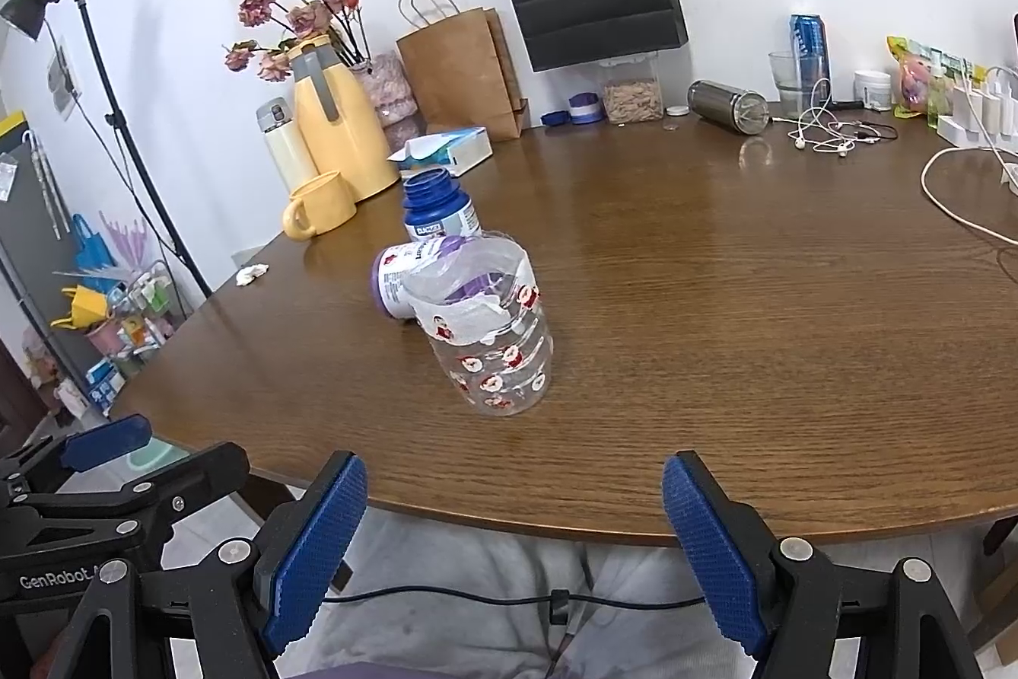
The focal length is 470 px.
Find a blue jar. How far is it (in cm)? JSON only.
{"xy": [435, 202], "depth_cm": 38.4}
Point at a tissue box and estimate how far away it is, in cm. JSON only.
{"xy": [460, 150], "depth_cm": 69.6}
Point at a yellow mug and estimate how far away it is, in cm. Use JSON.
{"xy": [321, 205], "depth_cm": 66.4}
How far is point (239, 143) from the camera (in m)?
1.11
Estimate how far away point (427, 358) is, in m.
0.35
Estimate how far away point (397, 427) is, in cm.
29.6
